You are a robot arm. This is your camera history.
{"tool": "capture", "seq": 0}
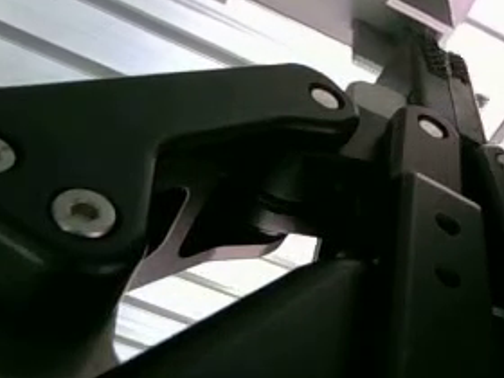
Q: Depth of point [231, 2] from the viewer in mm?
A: 361 mm
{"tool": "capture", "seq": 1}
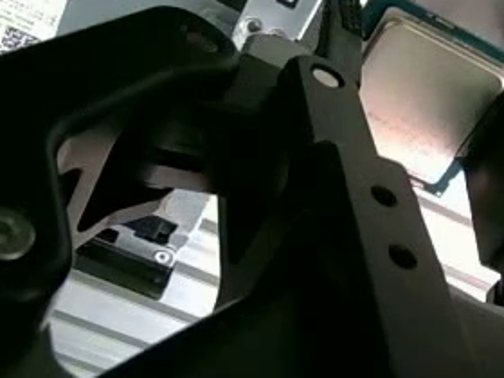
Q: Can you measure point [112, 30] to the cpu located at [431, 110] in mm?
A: 70 mm
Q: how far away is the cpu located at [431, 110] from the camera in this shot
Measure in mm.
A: 145 mm
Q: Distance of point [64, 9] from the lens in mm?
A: 209 mm
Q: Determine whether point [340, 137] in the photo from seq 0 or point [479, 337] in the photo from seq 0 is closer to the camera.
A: point [479, 337] in the photo from seq 0
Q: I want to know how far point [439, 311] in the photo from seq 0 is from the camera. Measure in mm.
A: 78 mm
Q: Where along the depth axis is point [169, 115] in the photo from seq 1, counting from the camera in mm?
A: 107 mm
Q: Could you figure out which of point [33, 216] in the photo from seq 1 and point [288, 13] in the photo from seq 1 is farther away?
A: point [288, 13] in the photo from seq 1
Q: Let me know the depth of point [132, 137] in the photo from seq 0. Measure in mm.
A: 91 mm
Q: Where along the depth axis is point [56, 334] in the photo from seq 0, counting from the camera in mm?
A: 80 mm
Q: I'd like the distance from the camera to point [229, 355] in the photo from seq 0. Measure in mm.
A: 72 mm
